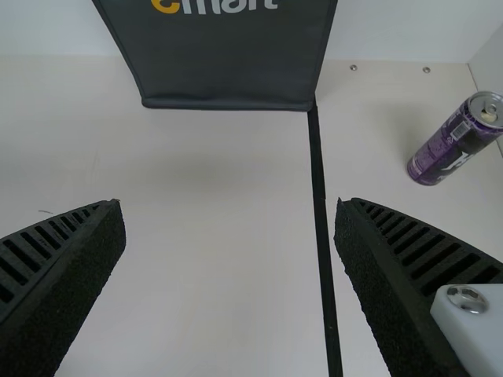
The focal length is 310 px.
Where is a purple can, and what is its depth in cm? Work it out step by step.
Position in the image: (455, 142)
Endpoints: (445, 121), (472, 156)
Apparent size = √((472 - 445)² + (156 - 121)²) = 44 px
Real size ≈ 5.6 cm
Depth = focal length · real size / apparent size = 310 · 5.6 / 44 = 39.5 cm
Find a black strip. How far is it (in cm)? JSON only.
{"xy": [318, 197], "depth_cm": 47.2}
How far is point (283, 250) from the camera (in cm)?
43.6
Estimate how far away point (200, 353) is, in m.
0.379
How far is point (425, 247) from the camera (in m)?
0.082
